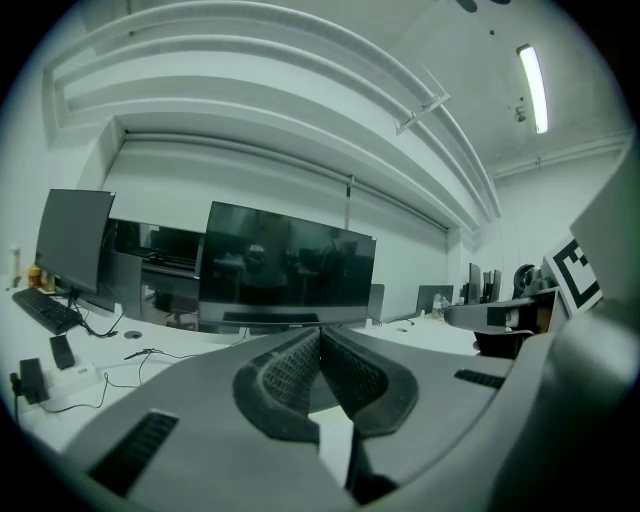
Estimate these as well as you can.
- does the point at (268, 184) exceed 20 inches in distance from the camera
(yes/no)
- yes
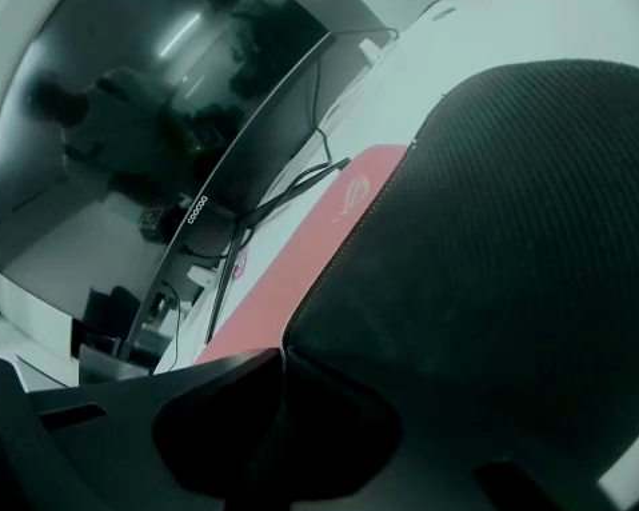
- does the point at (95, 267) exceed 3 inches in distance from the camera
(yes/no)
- yes
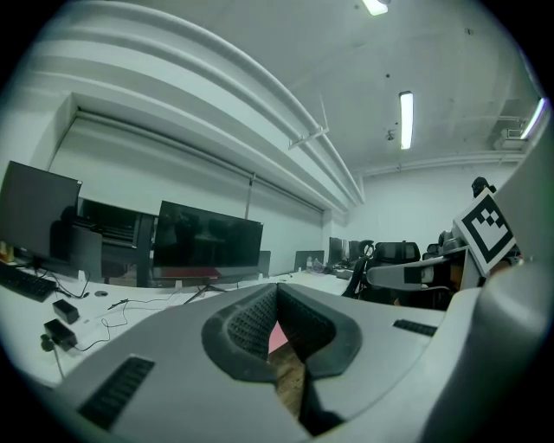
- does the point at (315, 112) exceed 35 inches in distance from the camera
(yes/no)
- yes
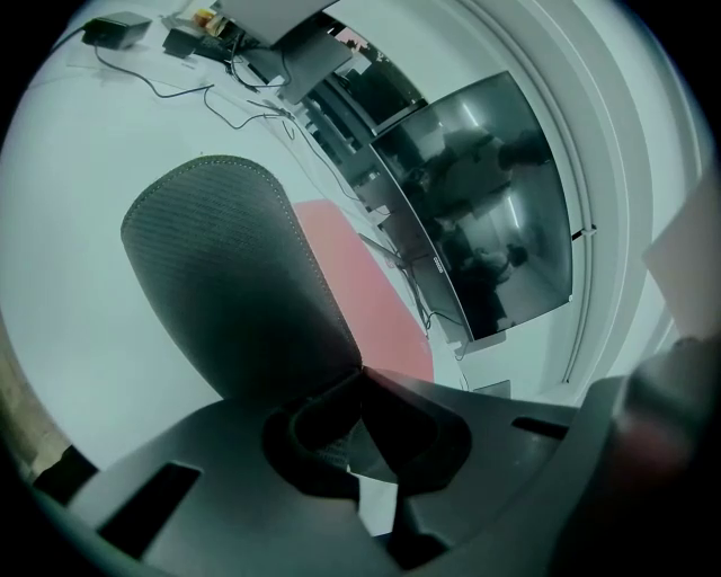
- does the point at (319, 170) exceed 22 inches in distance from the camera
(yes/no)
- no
